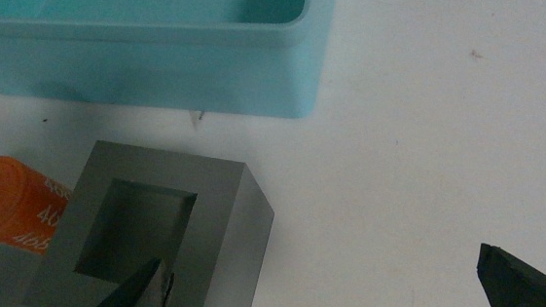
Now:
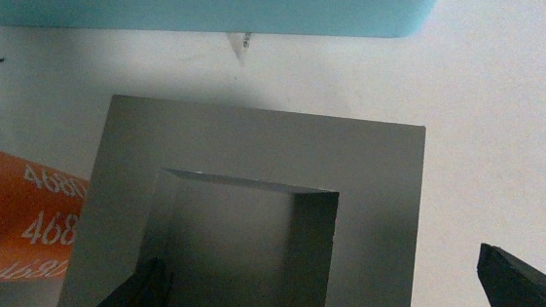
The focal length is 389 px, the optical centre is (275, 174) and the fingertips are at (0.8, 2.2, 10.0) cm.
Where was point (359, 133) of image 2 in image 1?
[212, 164]
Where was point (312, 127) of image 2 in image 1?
[192, 161]
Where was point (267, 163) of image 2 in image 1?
[166, 178]
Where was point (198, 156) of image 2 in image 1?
[132, 173]
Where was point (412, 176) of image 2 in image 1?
[232, 187]
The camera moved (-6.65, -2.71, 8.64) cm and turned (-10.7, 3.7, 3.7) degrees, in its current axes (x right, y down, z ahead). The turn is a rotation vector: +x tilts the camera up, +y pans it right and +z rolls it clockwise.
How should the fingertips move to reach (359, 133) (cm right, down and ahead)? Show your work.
Match in image 1: (212, 164)
Lens distortion: small
Without the rotation = (212, 164) rotated by (10.7, -3.7, -3.7) degrees = (181, 95)
Parallax in x = 181 − 359 = -178 px
Pixels from centre = 181 − 275 = -94 px
Depth = (focal length × move right − pixels from centre × move ahead) / parallax = (389 × (-6.65) − (-94) × 8.64) / (-178) = (-2586.85 − (-812.16)) / (-178) = -1774.69 / (-178) = 10.0 cm
Right of the camera = (x − centre x) × depth / focal length = (359 − 275) × 10.0 / 389 = 2.2 cm
Down from the camera = (y − centre y) × depth / focal length = (133 − 174) × 10.0 / 389 = -1.1 cm
Offset = (right, down, depth) − fingertips = (2.2, -1.1, 10.0) − (0.8, 2.2, 10.0) = (1.4, -3.3, 0.0) cm
Is that point where the fingertips would close? no
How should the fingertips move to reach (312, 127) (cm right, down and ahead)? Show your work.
Match in image 1: (192, 161)
Lens distortion: small
Without the rotation = (192, 161) rotated by (10.7, -3.7, -3.7) degrees = (160, 93)
Parallax in x = 160 − 312 = -152 px
Pixels from centre = 160 − 275 = -115 px
Depth = (focal length × move right − pixels from centre × move ahead) / parallax = (389 × (-6.65) − (-115) × 8.64) / (-152) = (-2586.85 − (-993.6)) / (-152) = -1593.25 / (-152) = 10.5 cm
Right of the camera = (x − centre x) × depth / focal length = (312 − 275) × 10.5 / 389 = 1.0 cm
Down from the camera = (y − centre y) × depth / focal length = (127 − 174) × 10.5 / 389 = -1.3 cm
Offset = (right, down, depth) − fingertips = (1.0, -1.3, 10.5) − (0.8, 2.2, 10.0) = (0.2, -3.5, 0.5) cm
Is that point where the fingertips would close? no
